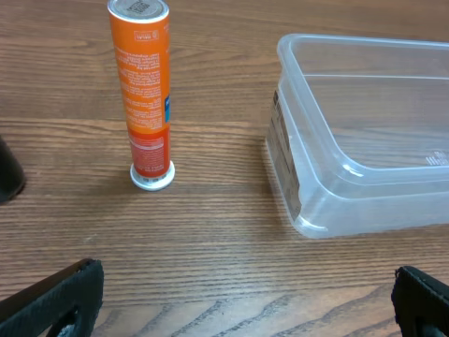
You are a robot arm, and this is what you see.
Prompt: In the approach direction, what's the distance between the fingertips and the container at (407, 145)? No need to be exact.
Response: roughly 231 mm

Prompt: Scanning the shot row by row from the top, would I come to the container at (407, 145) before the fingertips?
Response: yes

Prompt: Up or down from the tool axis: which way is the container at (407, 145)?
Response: down

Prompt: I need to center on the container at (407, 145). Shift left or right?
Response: right

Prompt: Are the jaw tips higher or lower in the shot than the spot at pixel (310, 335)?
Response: higher

